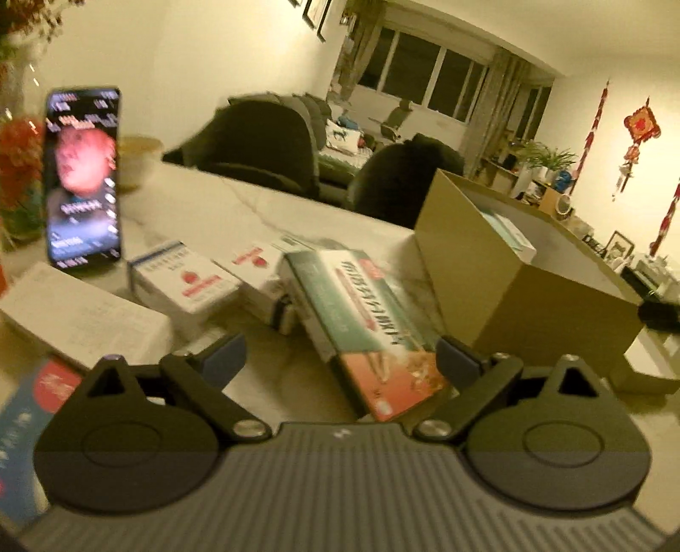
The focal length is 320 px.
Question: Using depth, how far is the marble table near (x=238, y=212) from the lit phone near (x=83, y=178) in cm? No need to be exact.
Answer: 23 centimetres

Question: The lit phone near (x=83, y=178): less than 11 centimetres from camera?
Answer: no

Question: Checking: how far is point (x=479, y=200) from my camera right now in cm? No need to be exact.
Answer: 47 centimetres

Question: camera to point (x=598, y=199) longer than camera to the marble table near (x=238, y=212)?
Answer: yes

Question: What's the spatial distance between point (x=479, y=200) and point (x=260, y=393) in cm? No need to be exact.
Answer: 44 centimetres

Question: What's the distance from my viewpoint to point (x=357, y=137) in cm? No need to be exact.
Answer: 298 centimetres

